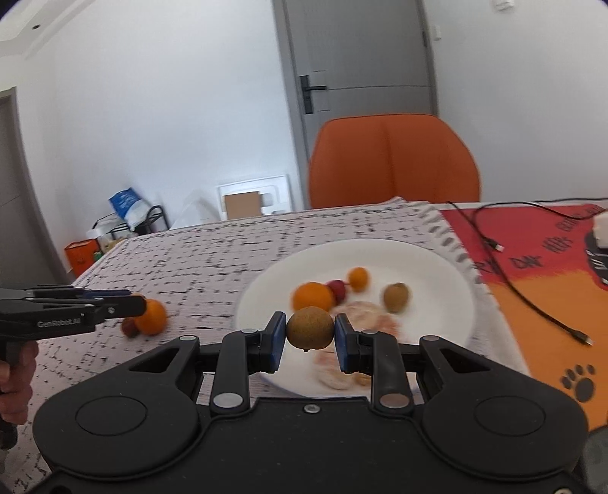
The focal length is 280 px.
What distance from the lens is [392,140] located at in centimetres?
73.7

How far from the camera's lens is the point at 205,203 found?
1.82 metres

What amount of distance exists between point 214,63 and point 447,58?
4.393 ft

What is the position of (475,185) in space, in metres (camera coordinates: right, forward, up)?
(0.443, 0.665, 0.178)

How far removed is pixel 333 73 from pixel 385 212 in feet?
4.35

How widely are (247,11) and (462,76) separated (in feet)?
4.17

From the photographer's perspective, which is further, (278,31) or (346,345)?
(278,31)

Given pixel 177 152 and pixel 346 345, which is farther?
pixel 177 152

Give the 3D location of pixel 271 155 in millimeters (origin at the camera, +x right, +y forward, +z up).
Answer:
(-252, 1655, 580)

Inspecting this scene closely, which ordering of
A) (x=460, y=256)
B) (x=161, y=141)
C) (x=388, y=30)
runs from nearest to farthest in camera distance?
(x=460, y=256)
(x=388, y=30)
(x=161, y=141)

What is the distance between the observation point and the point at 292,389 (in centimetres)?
16.2

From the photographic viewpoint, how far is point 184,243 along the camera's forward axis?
1.592 feet

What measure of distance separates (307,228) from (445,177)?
0.48 m

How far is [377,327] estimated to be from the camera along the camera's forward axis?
221 mm

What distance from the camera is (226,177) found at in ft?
5.68

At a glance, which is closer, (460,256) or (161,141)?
(460,256)

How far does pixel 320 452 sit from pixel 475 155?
4.664 feet

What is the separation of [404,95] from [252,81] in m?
0.90

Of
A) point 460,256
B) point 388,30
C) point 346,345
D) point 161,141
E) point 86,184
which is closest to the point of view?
point 346,345

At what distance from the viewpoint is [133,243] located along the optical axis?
1.770 feet

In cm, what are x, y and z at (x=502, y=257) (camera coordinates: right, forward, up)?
(25.3, 31.6, -0.8)

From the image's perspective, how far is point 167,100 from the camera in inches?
58.59

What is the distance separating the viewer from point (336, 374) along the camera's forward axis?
18.8 centimetres
